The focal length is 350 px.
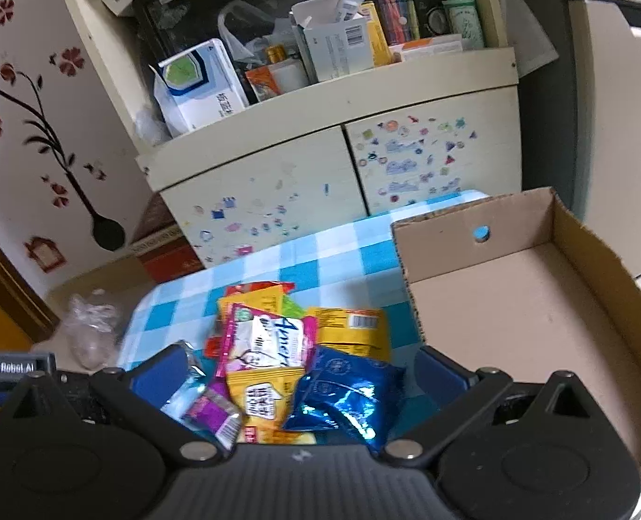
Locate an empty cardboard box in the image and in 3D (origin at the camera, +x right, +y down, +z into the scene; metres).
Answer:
[516,307], at (0.189, 0.045, 0.296)

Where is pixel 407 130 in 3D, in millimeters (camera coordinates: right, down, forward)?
(116, -170, 429)

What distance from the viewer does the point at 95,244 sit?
3.336ft

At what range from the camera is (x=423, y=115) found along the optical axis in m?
0.416

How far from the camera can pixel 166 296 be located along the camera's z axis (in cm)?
50.9

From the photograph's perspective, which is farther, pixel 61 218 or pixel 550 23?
pixel 61 218

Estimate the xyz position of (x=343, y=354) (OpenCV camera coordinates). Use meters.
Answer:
(0.019, 0.079, 0.285)

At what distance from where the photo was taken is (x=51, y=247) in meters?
0.993

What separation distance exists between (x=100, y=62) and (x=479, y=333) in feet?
1.769

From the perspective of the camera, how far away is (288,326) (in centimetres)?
31.9

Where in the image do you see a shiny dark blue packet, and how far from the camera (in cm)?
(347, 389), 25.2 cm

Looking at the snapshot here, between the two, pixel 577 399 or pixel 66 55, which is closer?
pixel 577 399

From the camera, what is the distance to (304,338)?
12.59 inches

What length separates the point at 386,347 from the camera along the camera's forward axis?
1.046 ft

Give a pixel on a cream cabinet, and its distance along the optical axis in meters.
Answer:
(305, 185), 0.465 meters

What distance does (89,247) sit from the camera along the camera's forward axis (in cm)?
101.9

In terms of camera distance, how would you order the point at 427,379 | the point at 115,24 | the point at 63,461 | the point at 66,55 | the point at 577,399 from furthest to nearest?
the point at 66,55, the point at 115,24, the point at 427,379, the point at 577,399, the point at 63,461

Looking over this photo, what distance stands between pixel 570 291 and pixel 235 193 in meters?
0.423

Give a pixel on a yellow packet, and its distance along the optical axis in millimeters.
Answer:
(258,394), 282 millimeters

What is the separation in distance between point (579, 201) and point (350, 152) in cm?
36.5

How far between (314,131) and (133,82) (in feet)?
0.915

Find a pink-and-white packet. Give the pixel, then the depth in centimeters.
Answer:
(265,342), 30.8 centimeters
